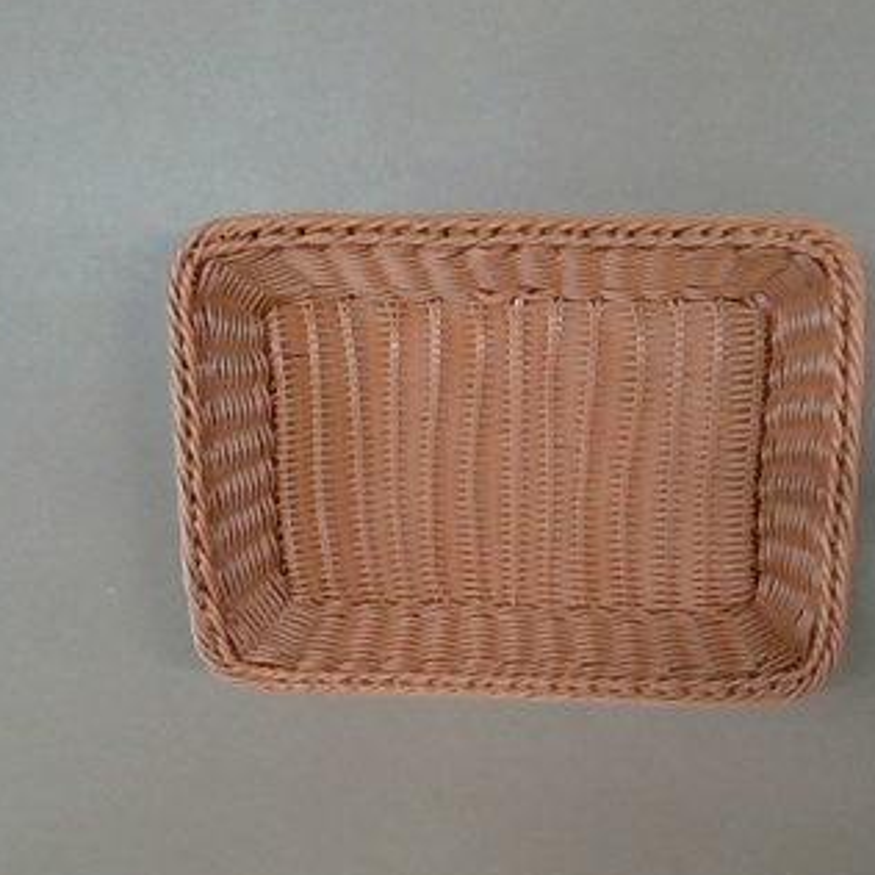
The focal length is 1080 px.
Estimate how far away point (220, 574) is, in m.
0.580
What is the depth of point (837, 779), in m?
0.639
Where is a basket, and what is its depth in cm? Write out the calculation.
Location: (502, 452)
Edge pixels: (179, 453), (858, 461)
Span in pixels = sqrt((858 - 179)^2 + (461 - 453)^2) = 679 px
Physical span: about 34.5 cm
Distance = focal length * physical span / span in pixels = 1080 * 34.5 / 679 = 54.9 cm
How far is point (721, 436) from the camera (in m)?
0.596
